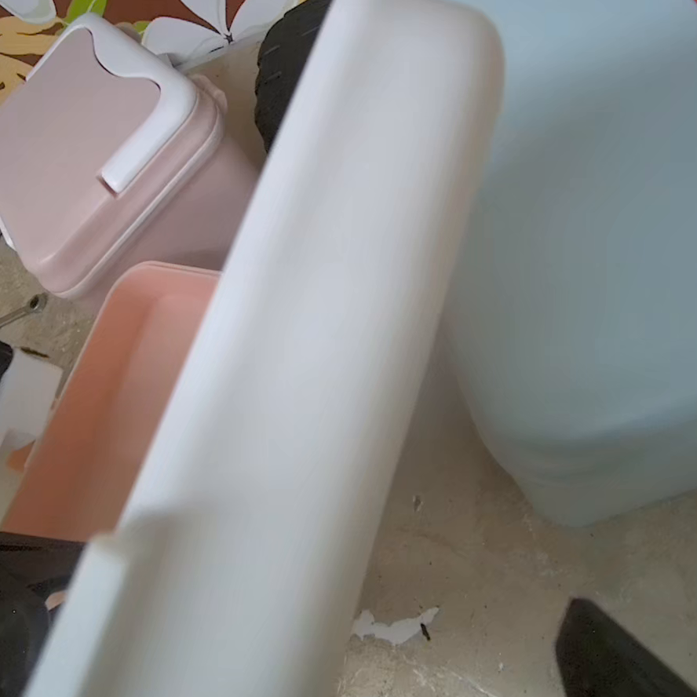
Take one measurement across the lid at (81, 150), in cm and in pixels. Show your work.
Physical size ~ 14.9 cm
Opposite edges: (7, 238), (159, 59)
Size in pixels = sqrt((159 - 7)**2 + (238 - 59)**2) = 235 px
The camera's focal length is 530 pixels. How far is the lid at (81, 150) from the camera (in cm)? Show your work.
Distance = focal length * physical size / size in pixels = 530 * 14.9 / 235 = 33.6 cm
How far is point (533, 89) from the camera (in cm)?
20.3
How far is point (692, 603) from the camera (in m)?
0.243
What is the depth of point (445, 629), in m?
0.284
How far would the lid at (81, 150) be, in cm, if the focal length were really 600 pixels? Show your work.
Distance = focal length * physical size / size in pixels = 600 * 14.9 / 235 = 38.0 cm
